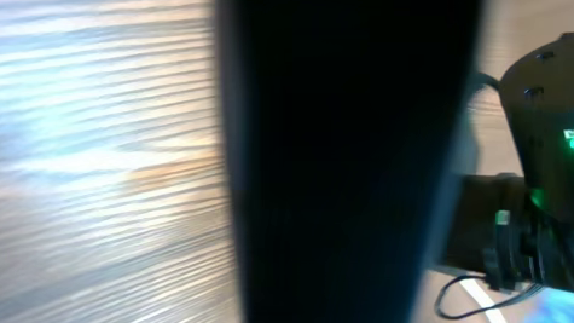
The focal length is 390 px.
<question>Guess how far the spot at (68, 91) is from the lens. [centimeters]</question>
<answer>About 24.5 cm</answer>
<question>What depth does the camera see the spot at (1, 169) at? [centimeters]</question>
<answer>About 21.8 cm</answer>
<question>How far back from the lens is the spot at (215, 123)? [centimeters]</question>
<answer>About 31.4 cm</answer>
<question>Tell me which of the spot at (6, 236) and the spot at (212, 189) is more distant from the lens.</question>
<answer>The spot at (212, 189)</answer>
<question>Could you tell me how far apart the spot at (215, 123) and the spot at (1, 169) really are? [centimeters]</question>
<answer>About 14.4 cm</answer>
